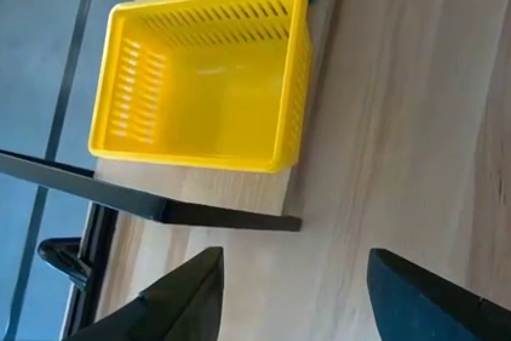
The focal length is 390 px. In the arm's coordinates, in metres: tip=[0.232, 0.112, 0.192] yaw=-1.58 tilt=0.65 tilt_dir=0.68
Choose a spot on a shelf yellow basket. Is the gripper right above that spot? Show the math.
Shelf yellow basket: at (201, 80)
Spot straight below the gripper: (402, 259)
Offset right in the image ≈ -0.153 m
Offset up in the image ≈ 0.152 m
Image right, in the arm's axes = (cos(yaw), sin(yaw)) = (cos(-1.58), sin(-1.58)) = (-0.009, -1.000)
Image up, in the arm's axes = (-sin(yaw), cos(yaw)) = (1.000, -0.009)
Move = offset right · image right + offset up · image up = -0.153 · (-0.009, -1.000) + 0.152 · (1.000, -0.009) = (0.153, 0.152) m
Target = tip + move = (0.232, 0.112) + (0.153, 0.152) = (0.385, 0.264) m
Length of the move = √(0.153² + 0.152²) = 0.216 m
Lined up (within 0.02 m)? 0.216 ≥ 0.02, so no
